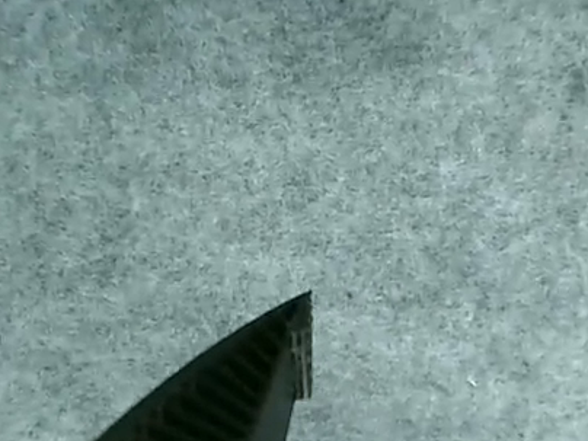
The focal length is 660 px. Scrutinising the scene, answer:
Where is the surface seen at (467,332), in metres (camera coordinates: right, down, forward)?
(0.048, 0.031, 0.180)

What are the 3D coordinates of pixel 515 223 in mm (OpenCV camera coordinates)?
(57, 1, 166)

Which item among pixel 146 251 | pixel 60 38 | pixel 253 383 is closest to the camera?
pixel 253 383

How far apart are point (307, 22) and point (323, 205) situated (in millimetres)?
46

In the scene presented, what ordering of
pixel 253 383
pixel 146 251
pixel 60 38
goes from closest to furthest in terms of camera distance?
pixel 253 383 → pixel 60 38 → pixel 146 251

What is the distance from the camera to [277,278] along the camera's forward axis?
0.181 meters

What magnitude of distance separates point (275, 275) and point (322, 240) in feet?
0.055

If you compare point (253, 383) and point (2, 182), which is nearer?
point (253, 383)

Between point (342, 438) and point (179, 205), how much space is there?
87mm

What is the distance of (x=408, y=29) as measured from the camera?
151 millimetres

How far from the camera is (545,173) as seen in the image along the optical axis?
0.527 feet

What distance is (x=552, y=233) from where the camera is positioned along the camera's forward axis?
6.54 inches

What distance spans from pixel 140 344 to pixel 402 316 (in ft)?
0.249

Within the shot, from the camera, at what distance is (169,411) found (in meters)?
0.098

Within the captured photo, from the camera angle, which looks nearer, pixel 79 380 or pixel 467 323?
pixel 467 323

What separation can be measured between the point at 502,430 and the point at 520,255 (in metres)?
0.057

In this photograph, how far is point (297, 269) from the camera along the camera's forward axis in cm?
17.9

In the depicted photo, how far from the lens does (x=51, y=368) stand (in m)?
0.201

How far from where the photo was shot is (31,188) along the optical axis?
0.584 feet

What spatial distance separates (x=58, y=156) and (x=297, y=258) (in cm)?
6.7

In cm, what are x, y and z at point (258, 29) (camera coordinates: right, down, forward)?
(-0.8, -4.5, 15.5)

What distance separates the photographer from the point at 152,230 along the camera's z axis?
17.9cm

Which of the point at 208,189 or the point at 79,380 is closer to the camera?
the point at 208,189
